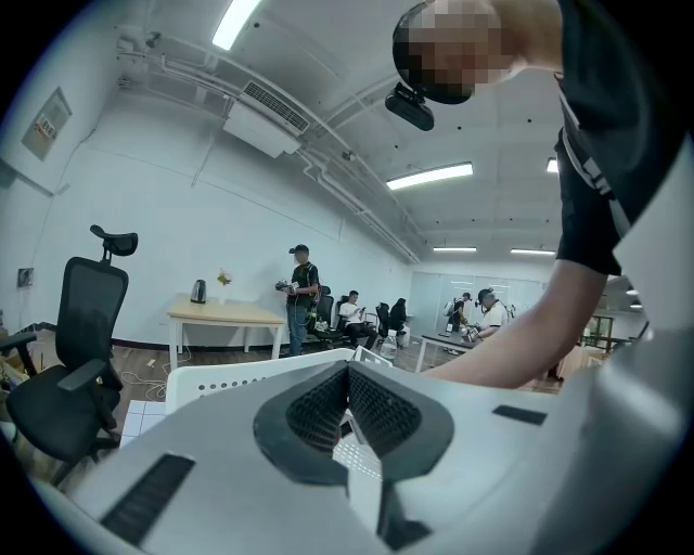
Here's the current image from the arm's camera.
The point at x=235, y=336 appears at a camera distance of 84in.
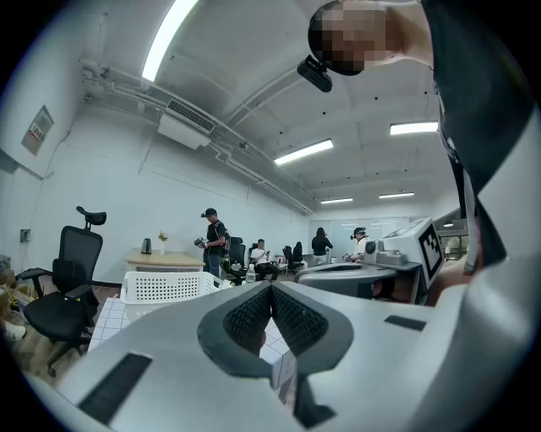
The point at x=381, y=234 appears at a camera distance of 160in.
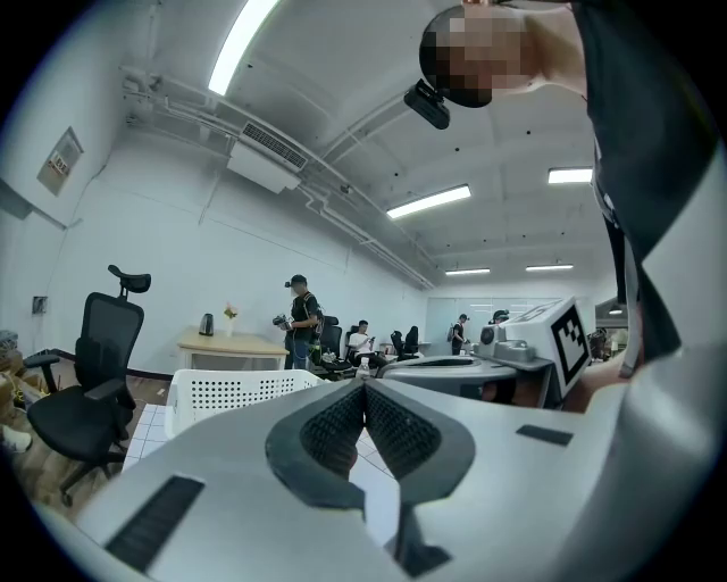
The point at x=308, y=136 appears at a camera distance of 74in.
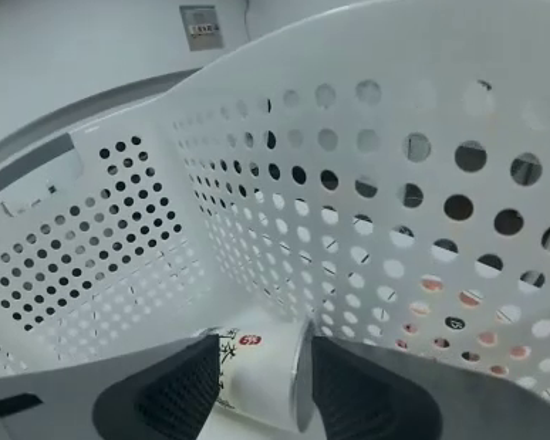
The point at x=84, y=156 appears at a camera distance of 5in.
